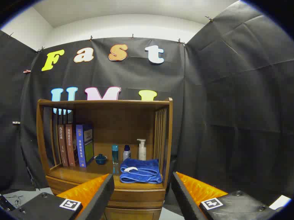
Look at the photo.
1. What depth does the camera see the surface at [196, 99] at (centimeters)? No need to be exact. Return JSON.
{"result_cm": 112}
2. What depth does the camera see the counter @ [75, 173] at (centimeters)? No need to be exact. Return JSON.
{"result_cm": 47}
3. What depth does the camera see the surface at [65, 148] at (centimeters)? No need to be exact. Return JSON.
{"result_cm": 54}
4. What depth does the camera see the surface at [173, 121] at (centimeters)? No need to be exact. Return JSON.
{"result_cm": 119}
5. What depth does the camera see the surface at [120, 111] at (centimeters)? No need to be exact. Return JSON.
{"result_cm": 79}
6. What depth does the camera see the surface at [133, 48] at (centimeters)? No need to be exact. Return JSON.
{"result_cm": 123}
7. Could you estimate how far the surface at [126, 74] is from the camera (centimeters)? No need to be exact. Return JSON.
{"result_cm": 118}
